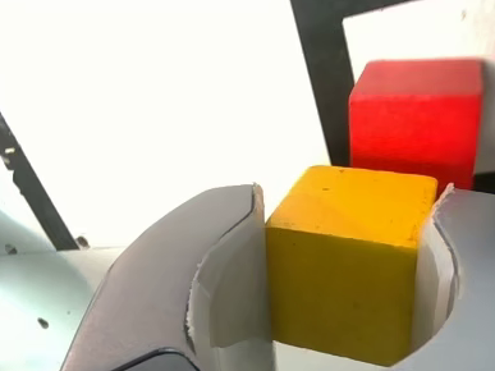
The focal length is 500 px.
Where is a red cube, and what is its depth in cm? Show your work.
Location: (415, 110)
Opposite edges: (349, 125), (479, 125)
Span in the image = 479 − 349 = 130 px
Actual span ≈ 3.8 cm
Depth = focal length × actual span ÷ span in the image = 500 × 3.8 ÷ 130 = 14.6 cm
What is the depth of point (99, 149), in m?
0.26
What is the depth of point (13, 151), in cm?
28.0
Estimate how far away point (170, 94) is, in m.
0.23
